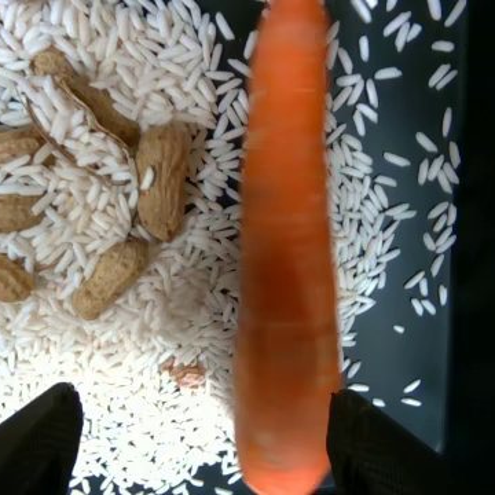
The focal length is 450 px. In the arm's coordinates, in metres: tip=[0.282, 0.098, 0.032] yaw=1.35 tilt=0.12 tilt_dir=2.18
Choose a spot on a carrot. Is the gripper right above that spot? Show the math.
Carrot: pixel (285, 373)
Going straight down, the gripper lands at: (192, 320)
Error right in the image: about 0.021 m
Error up in the image: about -0.002 m
Image right, in the arm's axes = (cos(yaw), sin(yaw)) = (cos(1.35), sin(1.35)) = (0.219, 0.976)
Image up, in the arm's axes = (-sin(yaw), cos(yaw)) = (-0.976, 0.219)
Move = error right * image right + error up * image up = 0.021 * (0.219, 0.976) + (-0.002) * (-0.976, 0.219) = (0.007, 0.020) m
New position = tip + move = (0.282, 0.098) + (0.007, 0.020) = (0.289, 0.118) m
Length of the move = sqrt(0.007^2 + 0.020^2) = 0.021 m
Lined up (within 0.02 m)? 0.021 >= 0.02, so no
